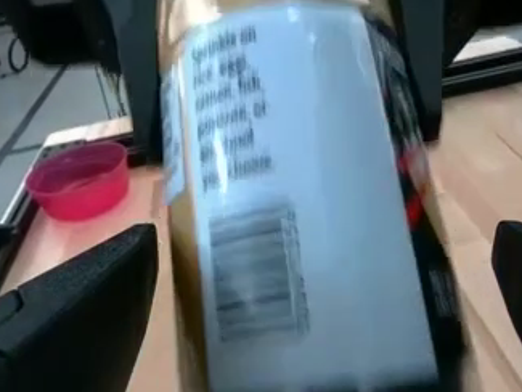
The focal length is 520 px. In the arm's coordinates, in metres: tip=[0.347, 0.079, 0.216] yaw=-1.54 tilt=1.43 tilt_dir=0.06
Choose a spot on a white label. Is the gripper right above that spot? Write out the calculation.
White label: pixel (315, 317)
Spot straight below the gripper: (327, 243)
Offset right in the image ≈ -0.003 m
Offset up in the image ≈ -0.028 m
Image right, in the arm's axes = (cos(yaw), sin(yaw)) = (cos(-1.54), sin(-1.54)) = (0.031, -1.000)
Image up, in the arm's axes = (-sin(yaw), cos(yaw)) = (1.000, 0.031)
Move = offset right × image right + offset up × image up = -0.003 × (0.031, -1.000) + (-0.028) × (1.000, 0.031) = (-0.028, 0.002) m
Target = tip + move = (0.347, 0.079) + (-0.028, 0.002) = (0.319, 0.081) m
Length of the move = √((-0.028)² + 0.002²) = 0.028 m
Lined up (within 0.02 m)? 0.028 ≥ 0.02, so no
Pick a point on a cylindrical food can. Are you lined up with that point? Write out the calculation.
Cylindrical food can: pixel (323, 347)
Spot straight below the gripper: (327, 243)
Offset right in the image ≈ -0.003 m
Offset up in the image ≈ -0.031 m
Image right, in the arm's axes = (cos(yaw), sin(yaw)) = (cos(-1.54), sin(-1.54)) = (0.031, -1.000)
Image up, in the arm's axes = (-sin(yaw), cos(yaw)) = (1.000, 0.031)
Move = offset right × image right + offset up × image up = -0.003 × (0.031, -1.000) + (-0.031) × (1.000, 0.031) = (-0.031, 0.002) m
Target = tip + move = (0.347, 0.079) + (-0.031, 0.002) = (0.316, 0.081) m
Length of the move = √((-0.031)² + 0.002²) = 0.031 m
Lined up (within 0.02 m)? 0.031 ≥ 0.02, so no
